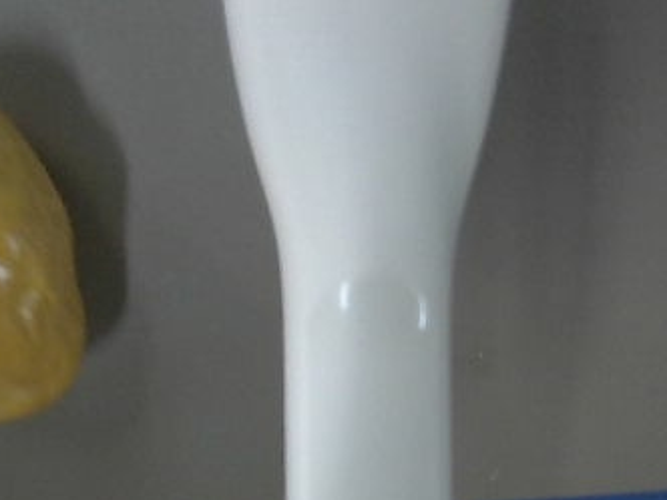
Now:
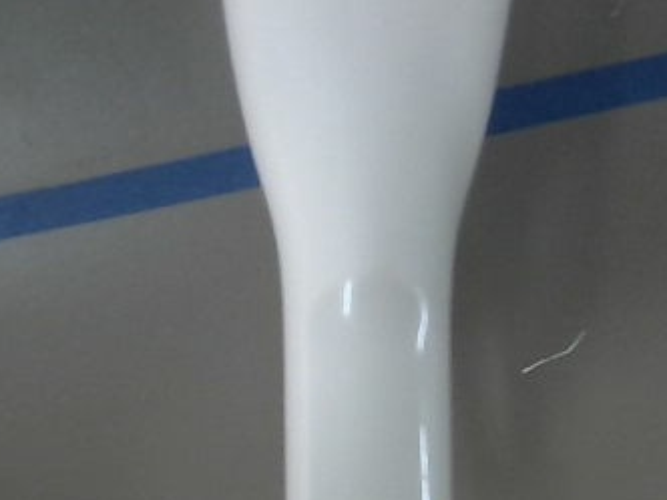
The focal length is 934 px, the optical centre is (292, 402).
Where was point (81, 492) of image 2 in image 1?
out of view
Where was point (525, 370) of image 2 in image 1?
out of view
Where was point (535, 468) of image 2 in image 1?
out of view
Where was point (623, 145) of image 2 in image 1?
out of view
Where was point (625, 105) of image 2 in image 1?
out of view
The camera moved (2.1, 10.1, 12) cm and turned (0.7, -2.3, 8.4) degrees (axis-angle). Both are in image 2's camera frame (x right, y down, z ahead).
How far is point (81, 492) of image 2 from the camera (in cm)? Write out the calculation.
In image 1: out of view, so can't triangulate
Estimated depth ≈ 24.7 cm
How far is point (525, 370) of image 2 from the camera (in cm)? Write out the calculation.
In image 1: out of view, so can't triangulate
Estimated depth ≈ 24.2 cm
